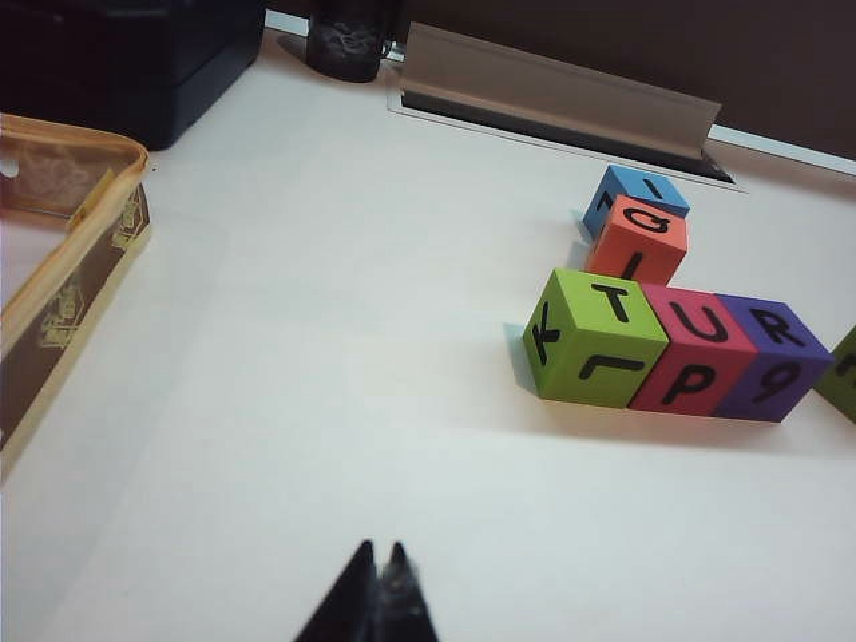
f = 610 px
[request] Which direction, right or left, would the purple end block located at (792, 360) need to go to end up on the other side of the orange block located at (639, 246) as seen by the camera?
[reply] left
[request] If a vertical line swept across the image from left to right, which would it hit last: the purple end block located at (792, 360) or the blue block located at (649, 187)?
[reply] the purple end block
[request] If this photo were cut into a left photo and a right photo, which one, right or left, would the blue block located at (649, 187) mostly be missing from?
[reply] left
